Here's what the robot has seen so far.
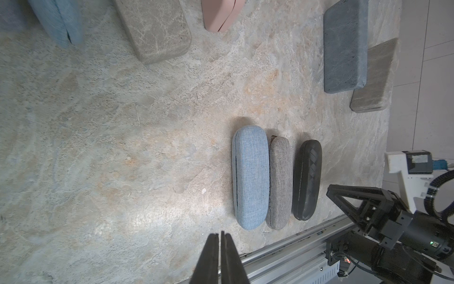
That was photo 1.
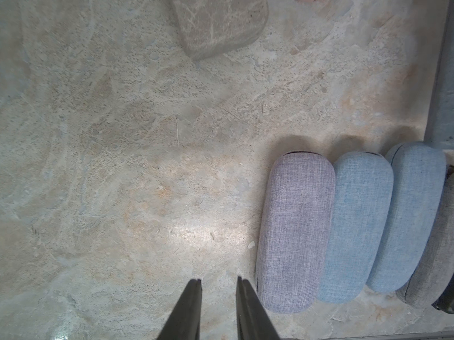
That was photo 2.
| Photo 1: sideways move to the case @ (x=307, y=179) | 16.4 centimeters to the right |
